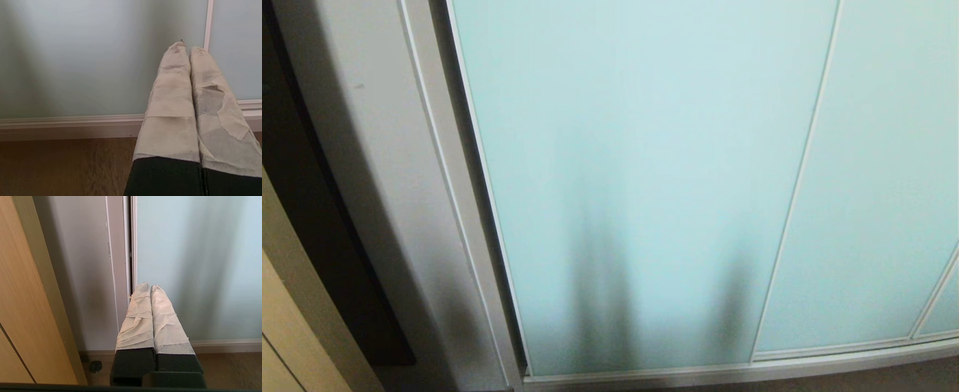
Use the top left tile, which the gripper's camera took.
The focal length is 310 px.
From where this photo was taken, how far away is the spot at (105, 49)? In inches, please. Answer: Around 29.4 inches.
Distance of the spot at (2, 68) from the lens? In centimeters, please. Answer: About 80.2 centimeters.
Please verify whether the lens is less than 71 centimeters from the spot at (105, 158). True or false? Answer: false
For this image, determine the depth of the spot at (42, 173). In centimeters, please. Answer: That's 90.0 centimeters.
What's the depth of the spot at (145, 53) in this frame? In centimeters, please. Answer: Somewhere near 74.8 centimeters.
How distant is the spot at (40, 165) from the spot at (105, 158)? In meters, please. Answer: That's roughly 0.180 meters.
